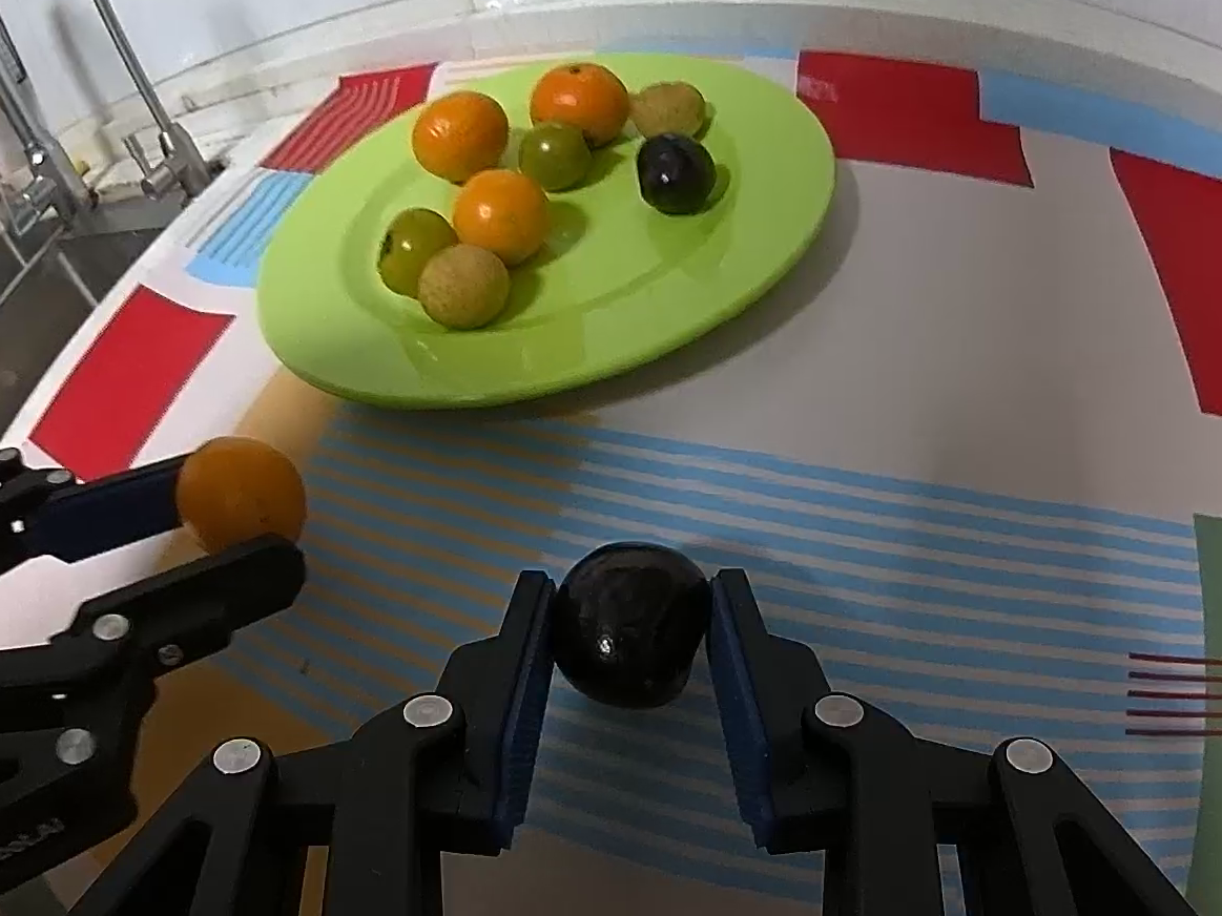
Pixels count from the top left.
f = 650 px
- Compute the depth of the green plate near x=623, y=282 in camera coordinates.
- Its depth is about 0.194 metres.
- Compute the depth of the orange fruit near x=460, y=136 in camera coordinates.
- Its depth is about 0.229 metres.
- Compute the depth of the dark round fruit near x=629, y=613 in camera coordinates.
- Its depth is about 0.103 metres.
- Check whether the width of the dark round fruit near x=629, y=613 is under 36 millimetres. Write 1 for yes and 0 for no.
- 1
